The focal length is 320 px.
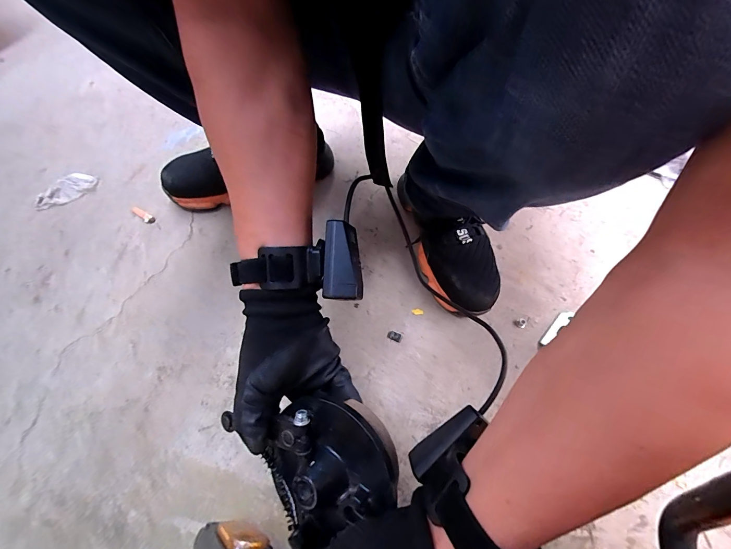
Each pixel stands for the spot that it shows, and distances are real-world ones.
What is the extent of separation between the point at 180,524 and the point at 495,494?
1.065 ft

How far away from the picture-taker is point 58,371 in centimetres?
38.7

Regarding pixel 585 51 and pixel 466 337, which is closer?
pixel 585 51

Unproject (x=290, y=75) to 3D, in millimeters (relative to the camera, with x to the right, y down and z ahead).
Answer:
(-58, -155, 247)

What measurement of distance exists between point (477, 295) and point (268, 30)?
351 millimetres

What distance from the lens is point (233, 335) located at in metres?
0.417

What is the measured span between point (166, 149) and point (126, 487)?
54.2cm

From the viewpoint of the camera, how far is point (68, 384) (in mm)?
380

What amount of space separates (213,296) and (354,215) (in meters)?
0.253

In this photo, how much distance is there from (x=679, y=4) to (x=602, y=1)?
0.73 inches

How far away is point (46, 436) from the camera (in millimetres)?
351

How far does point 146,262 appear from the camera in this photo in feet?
1.538

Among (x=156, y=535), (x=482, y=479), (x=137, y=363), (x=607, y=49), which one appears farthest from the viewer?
(x=137, y=363)

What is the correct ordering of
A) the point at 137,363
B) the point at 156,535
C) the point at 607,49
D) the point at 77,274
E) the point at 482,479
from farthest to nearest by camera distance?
the point at 77,274 → the point at 137,363 → the point at 156,535 → the point at 482,479 → the point at 607,49

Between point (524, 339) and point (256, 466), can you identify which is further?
point (524, 339)

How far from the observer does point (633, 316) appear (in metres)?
0.151

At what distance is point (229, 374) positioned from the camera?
0.397 metres

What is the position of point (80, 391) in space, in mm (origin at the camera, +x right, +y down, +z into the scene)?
(-340, 140, 377)

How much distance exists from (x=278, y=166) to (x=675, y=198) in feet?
0.804

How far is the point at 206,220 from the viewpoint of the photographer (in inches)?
20.10

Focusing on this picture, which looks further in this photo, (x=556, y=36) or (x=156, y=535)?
(x=156, y=535)

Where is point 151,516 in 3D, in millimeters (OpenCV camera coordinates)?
(-217, 246, 321)

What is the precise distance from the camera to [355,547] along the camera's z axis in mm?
224
